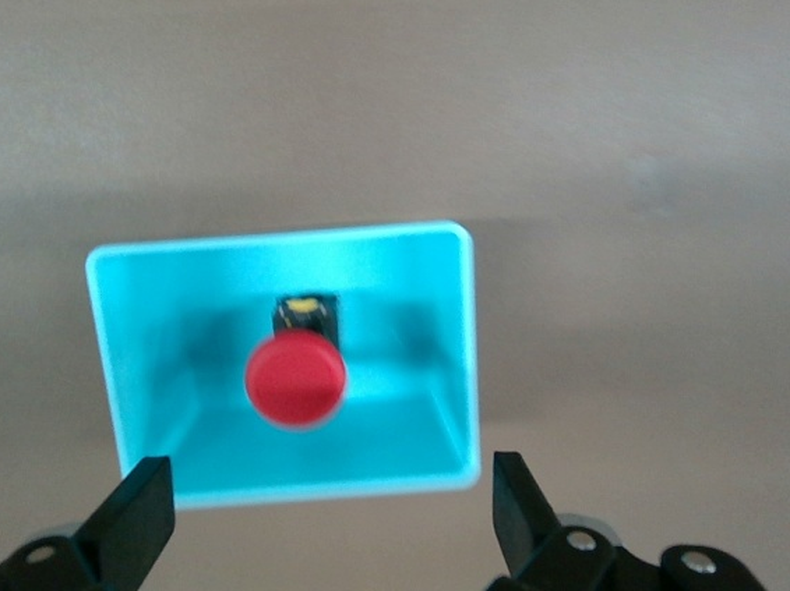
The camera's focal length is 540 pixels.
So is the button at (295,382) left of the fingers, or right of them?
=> Left
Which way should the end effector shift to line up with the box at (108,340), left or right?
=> Left
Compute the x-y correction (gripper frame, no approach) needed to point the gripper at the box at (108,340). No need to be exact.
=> Left: 4 inches, up: 1 inch
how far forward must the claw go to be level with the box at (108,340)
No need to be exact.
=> 2 inches
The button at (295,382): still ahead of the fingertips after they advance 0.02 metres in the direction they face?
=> Yep
